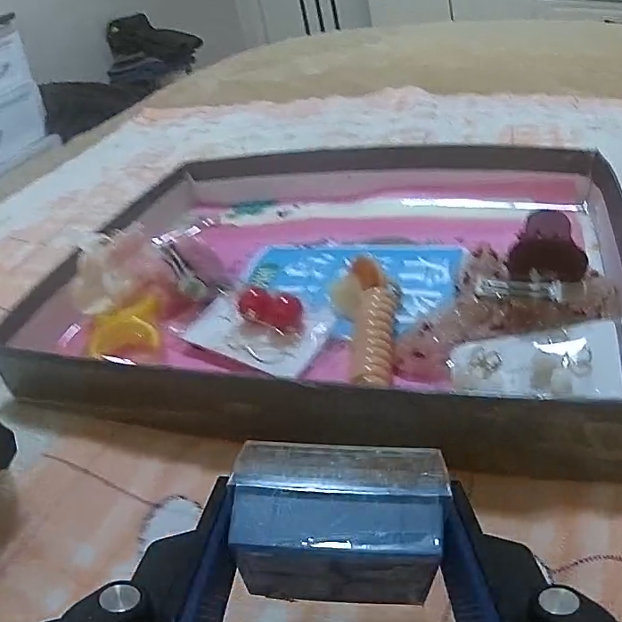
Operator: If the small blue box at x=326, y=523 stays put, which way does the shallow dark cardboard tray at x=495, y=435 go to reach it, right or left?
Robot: left
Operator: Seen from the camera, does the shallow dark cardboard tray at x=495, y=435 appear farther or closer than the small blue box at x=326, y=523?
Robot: farther
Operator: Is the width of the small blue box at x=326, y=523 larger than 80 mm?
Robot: no
